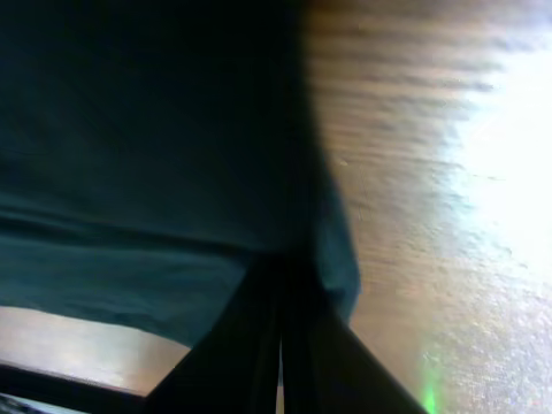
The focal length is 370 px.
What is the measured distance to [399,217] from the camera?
7.9 centimetres

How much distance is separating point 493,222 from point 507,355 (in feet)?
0.22

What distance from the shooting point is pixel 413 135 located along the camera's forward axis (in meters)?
0.06

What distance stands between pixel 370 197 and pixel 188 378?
48 mm

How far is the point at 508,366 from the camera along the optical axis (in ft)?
0.39

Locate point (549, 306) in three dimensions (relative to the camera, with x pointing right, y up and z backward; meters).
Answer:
(0.067, -0.025, -0.090)

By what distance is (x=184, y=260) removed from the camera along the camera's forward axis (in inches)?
4.68

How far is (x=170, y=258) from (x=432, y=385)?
0.11 m

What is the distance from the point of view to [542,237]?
7.4 cm

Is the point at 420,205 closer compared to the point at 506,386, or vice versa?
the point at 420,205

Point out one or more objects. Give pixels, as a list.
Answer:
- shirt [90, 137]

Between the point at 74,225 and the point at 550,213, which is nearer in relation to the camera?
the point at 550,213

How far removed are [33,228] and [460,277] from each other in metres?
0.14

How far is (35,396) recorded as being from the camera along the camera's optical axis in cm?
31.5

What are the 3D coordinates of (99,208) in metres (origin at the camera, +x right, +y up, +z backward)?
(-0.053, 0.000, -0.112)

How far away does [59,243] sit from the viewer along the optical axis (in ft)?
0.43

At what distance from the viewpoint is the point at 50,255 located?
0.14m

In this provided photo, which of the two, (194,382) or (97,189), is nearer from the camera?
(194,382)
